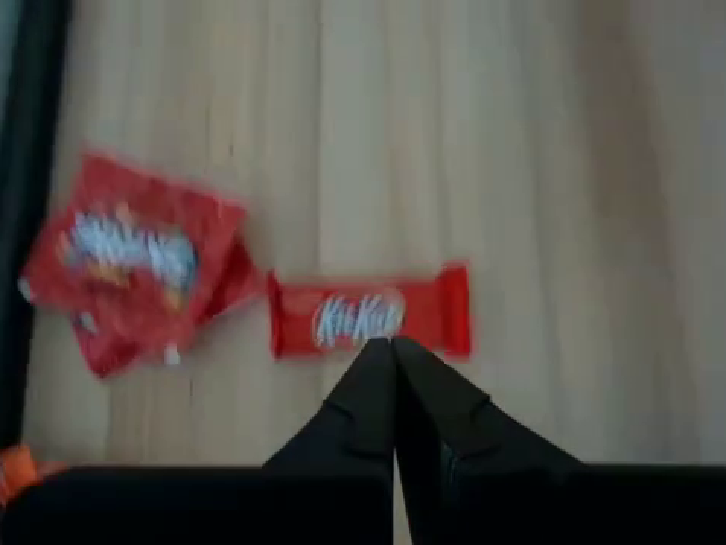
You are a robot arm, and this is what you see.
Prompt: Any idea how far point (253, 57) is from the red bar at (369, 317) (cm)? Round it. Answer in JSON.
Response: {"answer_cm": 14}

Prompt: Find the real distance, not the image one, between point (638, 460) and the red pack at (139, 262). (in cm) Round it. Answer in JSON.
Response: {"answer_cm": 21}

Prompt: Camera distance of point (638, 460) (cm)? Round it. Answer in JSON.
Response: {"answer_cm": 19}

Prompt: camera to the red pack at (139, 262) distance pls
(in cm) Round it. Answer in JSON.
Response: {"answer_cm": 19}

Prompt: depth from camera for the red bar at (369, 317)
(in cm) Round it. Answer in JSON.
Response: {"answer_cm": 20}

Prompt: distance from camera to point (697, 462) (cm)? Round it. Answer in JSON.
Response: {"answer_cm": 18}

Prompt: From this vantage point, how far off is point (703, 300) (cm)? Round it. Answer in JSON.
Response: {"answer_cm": 20}

